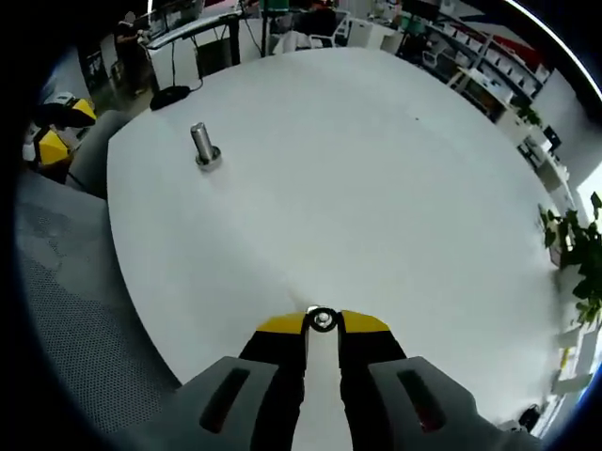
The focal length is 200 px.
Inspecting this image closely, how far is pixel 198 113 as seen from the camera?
0.29 metres

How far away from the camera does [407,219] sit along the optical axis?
0.773ft

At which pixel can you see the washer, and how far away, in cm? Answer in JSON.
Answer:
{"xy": [323, 320], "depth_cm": 10.9}

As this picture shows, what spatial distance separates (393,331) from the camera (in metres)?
0.17

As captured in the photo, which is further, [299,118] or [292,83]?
[292,83]

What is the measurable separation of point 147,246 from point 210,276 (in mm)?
102

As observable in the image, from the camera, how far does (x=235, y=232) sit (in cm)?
20.4

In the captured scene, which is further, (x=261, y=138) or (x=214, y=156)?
(x=261, y=138)

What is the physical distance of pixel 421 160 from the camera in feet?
0.96

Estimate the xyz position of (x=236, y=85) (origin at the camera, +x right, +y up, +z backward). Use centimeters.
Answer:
(-17.8, 32.2, -34.9)

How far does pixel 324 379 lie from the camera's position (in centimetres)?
14.9

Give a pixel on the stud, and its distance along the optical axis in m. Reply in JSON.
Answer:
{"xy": [204, 146], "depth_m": 0.204}

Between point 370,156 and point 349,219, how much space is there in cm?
11.6

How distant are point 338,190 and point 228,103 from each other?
0.28 metres

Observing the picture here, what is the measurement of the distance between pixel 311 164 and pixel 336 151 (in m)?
0.05

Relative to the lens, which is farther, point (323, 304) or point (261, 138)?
point (261, 138)

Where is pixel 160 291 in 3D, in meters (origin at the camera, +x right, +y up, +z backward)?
(-0.170, -0.074, -0.162)

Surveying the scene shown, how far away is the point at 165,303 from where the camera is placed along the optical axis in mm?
159

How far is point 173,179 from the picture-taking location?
0.23 m
